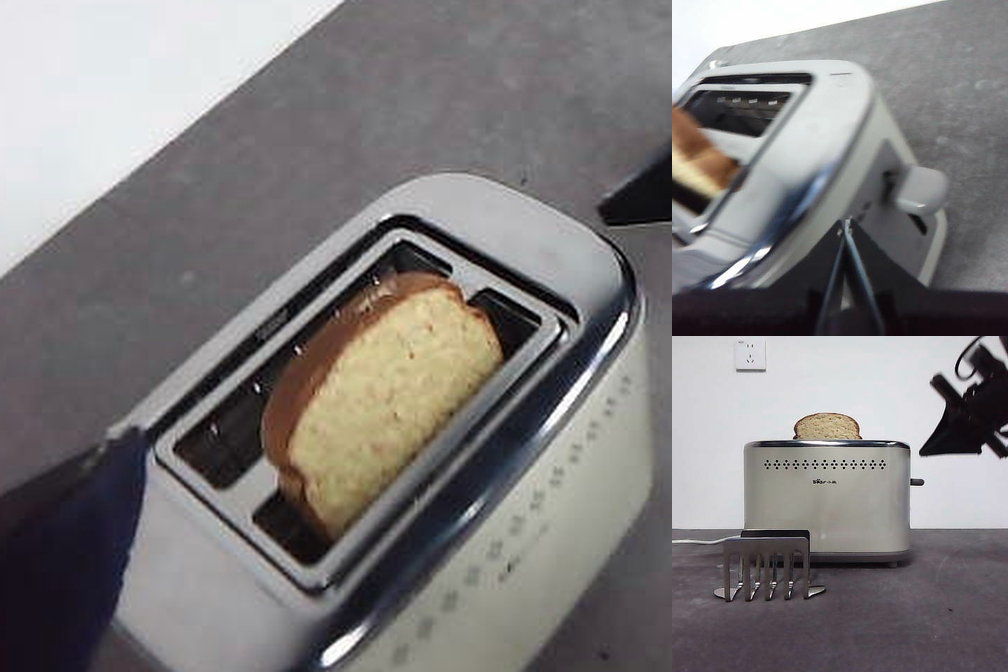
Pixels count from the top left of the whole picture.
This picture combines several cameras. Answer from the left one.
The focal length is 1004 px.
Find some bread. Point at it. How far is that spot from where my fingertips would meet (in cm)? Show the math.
Where the fingertips would meet: at (483, 457), depth ≈ 13.3 cm
Bread: at (385, 397), depth ≈ 39.6 cm
Ahead = object depth - fingertip depth = 39.6 - 13.3 = 26.3 cm
Right of the fingertips ≈ -3.9 cm
Down from the fingertips ≈ 3.0 cm
Distance = √(ahead² + right² + down²) = √(26.3² + (-3.9)² + 3.0²) = 26.8 cm
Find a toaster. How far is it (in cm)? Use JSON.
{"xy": [490, 544], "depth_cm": 39.8}
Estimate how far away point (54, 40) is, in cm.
71.8
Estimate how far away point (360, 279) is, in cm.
47.4
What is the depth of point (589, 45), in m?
0.843
